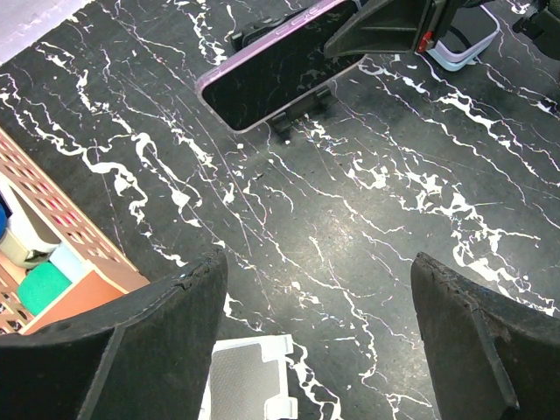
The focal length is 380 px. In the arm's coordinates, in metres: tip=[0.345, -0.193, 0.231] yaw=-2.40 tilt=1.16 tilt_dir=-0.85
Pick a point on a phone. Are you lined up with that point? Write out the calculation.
Phone: pixel (280, 69)
Going straight down, the gripper lands at: (309, 296)
Offset right in the picture ≈ -0.027 m
Offset up in the picture ≈ 0.181 m
Picture right, in the arm's axes = (cos(yaw), sin(yaw)) = (cos(-2.40), sin(-2.40)) = (-0.737, -0.675)
Picture up, in the arm's axes = (-sin(yaw), cos(yaw)) = (0.675, -0.737)
Move = offset right * picture right + offset up * picture up = -0.027 * (-0.737, -0.675) + 0.181 * (0.675, -0.737) = (0.142, -0.115) m
Goal = tip + move = (0.345, -0.193) + (0.142, -0.115) = (0.487, -0.308) m
Length of the move = sqrt(0.142^2 + (-0.115)^2) = 0.183 m
Lined up (within 0.02 m)? 0.183 >= 0.02, so no
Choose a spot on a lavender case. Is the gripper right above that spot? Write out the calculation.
Lavender case: pixel (213, 79)
Going straight down, the gripper lands at: (309, 296)
Offset right in the picture ≈ -0.077 m
Offset up in the picture ≈ 0.159 m
Picture right, in the arm's axes = (cos(yaw), sin(yaw)) = (cos(-2.40), sin(-2.40)) = (-0.737, -0.675)
Picture up, in the arm's axes = (-sin(yaw), cos(yaw)) = (0.675, -0.737)
Move = offset right * picture right + offset up * picture up = -0.077 * (-0.737, -0.675) + 0.159 * (0.675, -0.737) = (0.164, -0.065) m
Goal = tip + move = (0.345, -0.193) + (0.164, -0.065) = (0.509, -0.258) m
Length of the move = sqrt(0.164^2 + (-0.065)^2) = 0.176 m
Lined up (within 0.02 m)? 0.176 >= 0.02, so no
